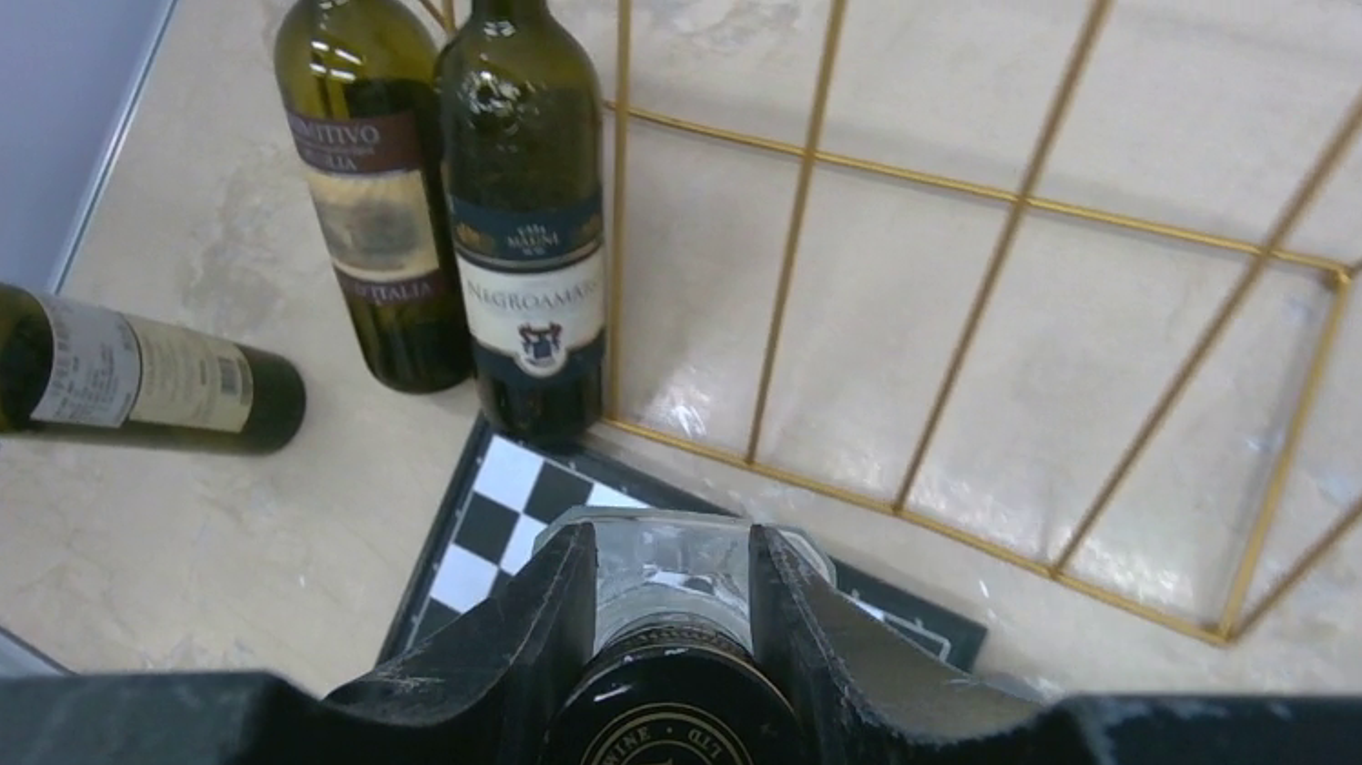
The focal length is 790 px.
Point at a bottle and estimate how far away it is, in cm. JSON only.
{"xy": [46, 367], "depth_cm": 36.4}
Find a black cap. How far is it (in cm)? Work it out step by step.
Pixel: (674, 764)
Edges: (543, 747), (805, 747)
Span in pixels = 805 - 543 = 262 px
True span: about 3.2 cm
Distance = focal length * true span / span in pixels = 790 * 3.2 / 262 = 9.6 cm
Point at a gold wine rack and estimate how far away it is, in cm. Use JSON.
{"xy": [1220, 631], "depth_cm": 40.1}
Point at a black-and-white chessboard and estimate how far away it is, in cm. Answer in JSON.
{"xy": [514, 489], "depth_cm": 47.6}
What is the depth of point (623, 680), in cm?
9.7
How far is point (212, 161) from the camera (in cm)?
57.1
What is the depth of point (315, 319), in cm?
54.0
